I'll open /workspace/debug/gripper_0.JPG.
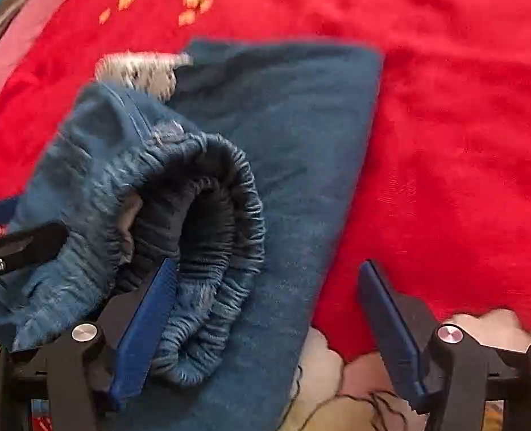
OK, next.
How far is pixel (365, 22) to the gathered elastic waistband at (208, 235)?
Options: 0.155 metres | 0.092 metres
0.155 metres

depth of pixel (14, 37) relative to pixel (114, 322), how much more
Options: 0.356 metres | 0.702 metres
0.356 metres

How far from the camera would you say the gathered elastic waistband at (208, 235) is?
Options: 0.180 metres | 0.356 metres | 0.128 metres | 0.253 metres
0.128 metres

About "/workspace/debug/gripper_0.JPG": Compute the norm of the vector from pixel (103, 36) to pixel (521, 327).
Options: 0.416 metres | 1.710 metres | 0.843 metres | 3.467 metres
0.416 metres

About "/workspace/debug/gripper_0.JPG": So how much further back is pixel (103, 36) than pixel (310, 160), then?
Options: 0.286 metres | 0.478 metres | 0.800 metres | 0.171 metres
0.171 metres

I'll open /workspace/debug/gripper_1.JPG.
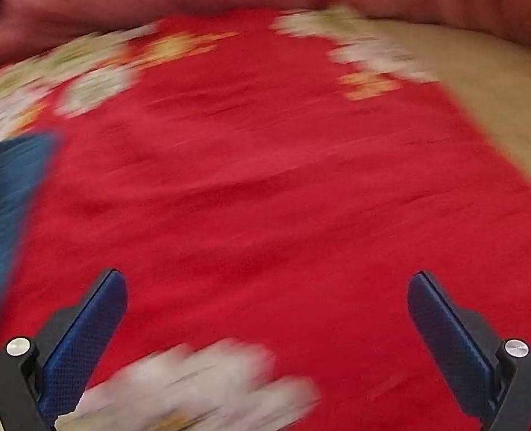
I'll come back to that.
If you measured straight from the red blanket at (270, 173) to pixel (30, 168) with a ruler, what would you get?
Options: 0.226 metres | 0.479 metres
0.226 metres

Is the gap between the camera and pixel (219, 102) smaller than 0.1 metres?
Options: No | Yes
No

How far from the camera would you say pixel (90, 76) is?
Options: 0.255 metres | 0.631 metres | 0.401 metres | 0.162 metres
0.401 metres

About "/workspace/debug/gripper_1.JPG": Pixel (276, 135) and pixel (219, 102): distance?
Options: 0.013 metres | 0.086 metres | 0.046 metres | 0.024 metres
0.086 metres

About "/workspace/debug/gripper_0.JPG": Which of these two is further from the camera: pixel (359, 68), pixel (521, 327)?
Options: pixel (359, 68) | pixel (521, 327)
pixel (359, 68)

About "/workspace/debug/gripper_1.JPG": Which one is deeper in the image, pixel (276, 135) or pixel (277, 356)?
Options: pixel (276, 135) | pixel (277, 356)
pixel (276, 135)

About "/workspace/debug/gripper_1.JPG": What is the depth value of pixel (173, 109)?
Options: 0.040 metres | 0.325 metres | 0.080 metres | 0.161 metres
0.325 metres

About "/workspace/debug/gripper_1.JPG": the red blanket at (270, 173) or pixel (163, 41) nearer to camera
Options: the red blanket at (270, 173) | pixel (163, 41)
the red blanket at (270, 173)

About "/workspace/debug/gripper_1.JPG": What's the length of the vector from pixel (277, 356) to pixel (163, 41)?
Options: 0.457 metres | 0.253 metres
0.457 metres

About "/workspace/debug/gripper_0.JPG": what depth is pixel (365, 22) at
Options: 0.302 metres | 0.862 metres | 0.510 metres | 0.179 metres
0.179 metres

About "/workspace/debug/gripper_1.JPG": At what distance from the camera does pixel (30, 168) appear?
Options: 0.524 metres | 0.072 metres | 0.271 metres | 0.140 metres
0.271 metres

